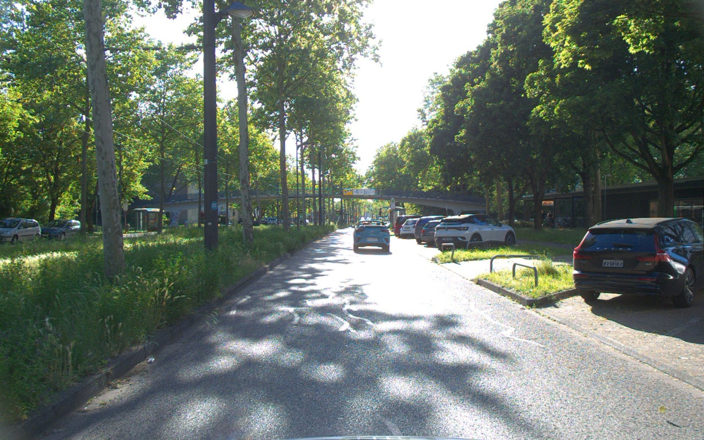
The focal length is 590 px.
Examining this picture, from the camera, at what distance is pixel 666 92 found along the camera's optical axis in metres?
21.2

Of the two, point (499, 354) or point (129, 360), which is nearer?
point (129, 360)

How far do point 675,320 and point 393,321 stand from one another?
417 centimetres

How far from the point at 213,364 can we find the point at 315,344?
1386 millimetres

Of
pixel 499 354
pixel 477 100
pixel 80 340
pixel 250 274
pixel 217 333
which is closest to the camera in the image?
pixel 80 340

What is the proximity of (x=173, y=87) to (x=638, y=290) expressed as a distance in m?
39.6

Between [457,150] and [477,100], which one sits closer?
[477,100]

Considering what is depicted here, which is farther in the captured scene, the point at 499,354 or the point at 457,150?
the point at 457,150

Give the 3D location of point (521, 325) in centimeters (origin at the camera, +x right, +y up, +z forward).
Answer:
(243, -154, 878)

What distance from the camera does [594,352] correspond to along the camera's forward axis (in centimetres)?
703

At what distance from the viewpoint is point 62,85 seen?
95.5 ft

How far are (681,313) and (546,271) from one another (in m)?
4.55

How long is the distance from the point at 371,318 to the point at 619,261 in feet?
13.2

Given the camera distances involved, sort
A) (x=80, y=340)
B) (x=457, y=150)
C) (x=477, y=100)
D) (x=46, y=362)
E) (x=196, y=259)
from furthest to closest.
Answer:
(x=457, y=150)
(x=477, y=100)
(x=196, y=259)
(x=80, y=340)
(x=46, y=362)

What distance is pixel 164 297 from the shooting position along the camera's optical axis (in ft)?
25.0

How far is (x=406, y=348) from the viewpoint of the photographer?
7185 millimetres

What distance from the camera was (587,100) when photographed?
73.0 feet

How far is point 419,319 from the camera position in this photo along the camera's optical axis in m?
9.20

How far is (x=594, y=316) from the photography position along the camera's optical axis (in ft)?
30.6

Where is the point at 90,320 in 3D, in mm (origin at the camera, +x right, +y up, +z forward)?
(-2949, -1095, 6531)

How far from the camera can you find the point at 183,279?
811 cm

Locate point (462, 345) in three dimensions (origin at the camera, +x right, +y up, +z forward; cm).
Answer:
(129, -151, 726)

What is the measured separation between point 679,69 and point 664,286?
15.3 metres
